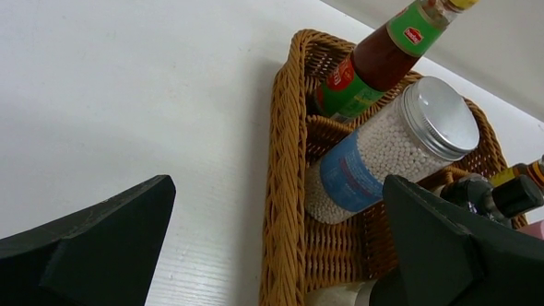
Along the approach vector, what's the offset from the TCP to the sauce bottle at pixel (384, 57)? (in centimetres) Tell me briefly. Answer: The approach-axis offset between the TCP and the sauce bottle at pixel (384, 57) is 16.9 centimetres.
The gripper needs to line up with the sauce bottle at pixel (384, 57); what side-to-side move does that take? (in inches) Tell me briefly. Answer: Measured left/right from the fingertips, the sauce bottle at pixel (384, 57) sits 3.4 inches right.
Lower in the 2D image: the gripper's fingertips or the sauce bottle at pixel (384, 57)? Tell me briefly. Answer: In the 2D image, the gripper's fingertips appear lower than the sauce bottle at pixel (384, 57).
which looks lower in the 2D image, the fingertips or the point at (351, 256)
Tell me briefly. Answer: In the 2D image, the point at (351, 256) appears lower than the fingertips.
